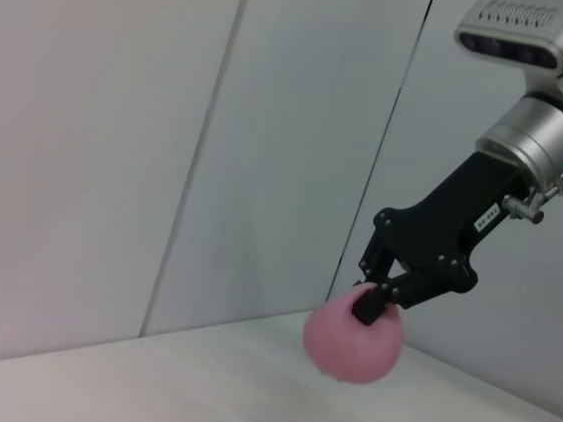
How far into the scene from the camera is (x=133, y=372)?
521 mm

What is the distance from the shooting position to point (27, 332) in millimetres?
489

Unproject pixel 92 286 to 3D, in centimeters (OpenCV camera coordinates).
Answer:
(-16.3, 6.5, 52.7)

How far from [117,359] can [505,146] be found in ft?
1.210

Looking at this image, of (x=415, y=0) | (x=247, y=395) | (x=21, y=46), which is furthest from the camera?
(x=415, y=0)

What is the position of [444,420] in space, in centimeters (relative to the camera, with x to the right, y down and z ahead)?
(17.0, 21.8, 63.8)

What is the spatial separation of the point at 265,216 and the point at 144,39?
28.3cm

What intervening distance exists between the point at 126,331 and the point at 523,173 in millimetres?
388

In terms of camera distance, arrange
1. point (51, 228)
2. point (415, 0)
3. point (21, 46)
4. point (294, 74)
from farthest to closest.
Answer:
1. point (415, 0)
2. point (294, 74)
3. point (51, 228)
4. point (21, 46)

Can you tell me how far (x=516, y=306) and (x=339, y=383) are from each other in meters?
0.306

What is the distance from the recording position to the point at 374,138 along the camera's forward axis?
2.877ft

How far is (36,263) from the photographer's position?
473 mm

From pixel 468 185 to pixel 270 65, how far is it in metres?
0.309

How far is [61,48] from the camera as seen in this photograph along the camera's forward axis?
0.430 m

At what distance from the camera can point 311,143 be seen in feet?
2.432

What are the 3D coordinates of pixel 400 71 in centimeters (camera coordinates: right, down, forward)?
(17.0, -20.1, 87.2)

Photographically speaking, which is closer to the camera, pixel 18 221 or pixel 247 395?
pixel 18 221

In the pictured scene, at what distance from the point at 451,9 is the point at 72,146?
607 mm

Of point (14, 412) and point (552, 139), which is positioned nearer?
point (552, 139)

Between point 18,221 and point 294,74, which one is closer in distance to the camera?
point 18,221

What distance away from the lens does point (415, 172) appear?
2.877 ft

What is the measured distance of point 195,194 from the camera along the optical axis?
1.959ft

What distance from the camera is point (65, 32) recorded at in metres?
0.428
